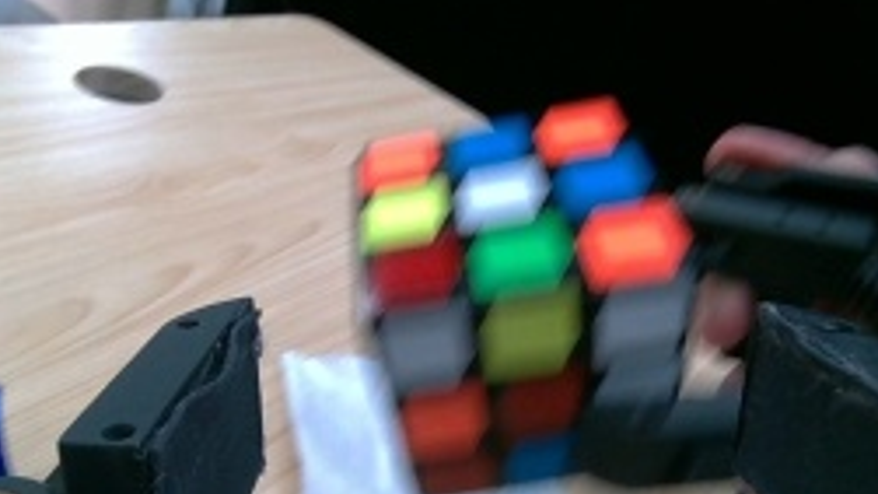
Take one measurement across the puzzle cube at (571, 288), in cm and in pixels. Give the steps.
Real size ~ 5.9 cm
Edges: (368, 327), (687, 266)
Apparent size = sqrt((687 - 368)**2 + (327 - 266)**2) = 325 px
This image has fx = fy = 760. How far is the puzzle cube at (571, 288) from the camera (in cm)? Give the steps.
Distance from the camera = focal length * real size / apparent size = 760 * 5.9 / 325 = 13.8 cm
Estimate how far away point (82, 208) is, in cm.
34.3
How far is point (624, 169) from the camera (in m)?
0.148
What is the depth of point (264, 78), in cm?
52.5
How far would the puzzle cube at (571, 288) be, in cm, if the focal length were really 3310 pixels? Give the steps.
Distance from the camera = focal length * real size / apparent size = 3310 * 5.9 / 325 = 60.1 cm
